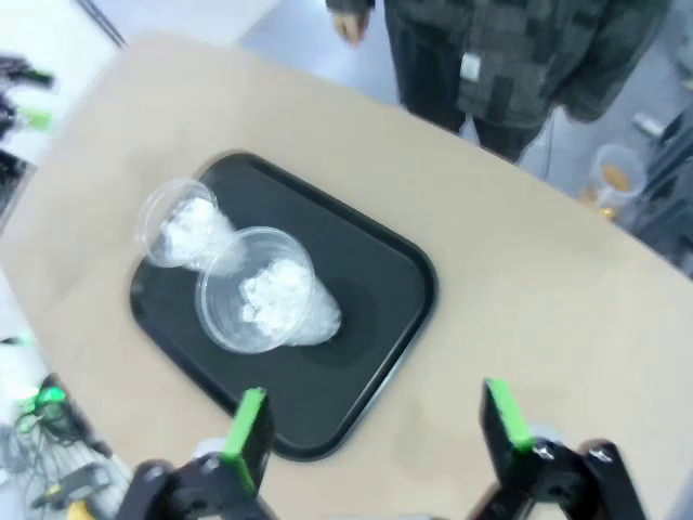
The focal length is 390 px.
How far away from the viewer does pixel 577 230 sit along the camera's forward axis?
0.355 meters

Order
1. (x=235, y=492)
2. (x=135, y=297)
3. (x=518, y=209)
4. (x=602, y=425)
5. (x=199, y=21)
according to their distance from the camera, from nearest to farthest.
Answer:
(x=235, y=492) < (x=602, y=425) < (x=518, y=209) < (x=135, y=297) < (x=199, y=21)

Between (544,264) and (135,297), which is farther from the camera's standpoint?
(135,297)

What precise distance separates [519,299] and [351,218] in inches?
7.69

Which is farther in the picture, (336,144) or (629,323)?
(336,144)

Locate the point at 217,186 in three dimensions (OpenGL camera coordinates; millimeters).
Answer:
(-161, 113, -495)

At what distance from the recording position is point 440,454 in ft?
1.117

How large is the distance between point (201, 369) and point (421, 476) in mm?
270

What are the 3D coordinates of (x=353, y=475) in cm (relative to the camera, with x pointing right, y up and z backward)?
(1.4, -20.1, -35.9)

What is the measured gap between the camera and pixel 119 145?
59.7cm

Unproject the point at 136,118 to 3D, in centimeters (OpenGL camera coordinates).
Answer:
(-35.8, 27.3, -60.0)

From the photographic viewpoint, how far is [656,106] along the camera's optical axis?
44.41 inches

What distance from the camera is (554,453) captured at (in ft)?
0.284

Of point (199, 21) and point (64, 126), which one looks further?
point (199, 21)

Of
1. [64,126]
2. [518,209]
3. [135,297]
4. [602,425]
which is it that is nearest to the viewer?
[602,425]

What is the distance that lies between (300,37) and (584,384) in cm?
213.1

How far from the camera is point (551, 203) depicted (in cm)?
37.1

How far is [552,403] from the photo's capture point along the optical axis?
321 mm

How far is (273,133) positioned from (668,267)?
503mm

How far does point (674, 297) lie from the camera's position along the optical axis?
0.304m

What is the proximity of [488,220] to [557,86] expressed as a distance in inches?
10.70

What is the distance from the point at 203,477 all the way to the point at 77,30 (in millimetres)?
1995

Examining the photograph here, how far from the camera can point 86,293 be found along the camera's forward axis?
0.536 metres
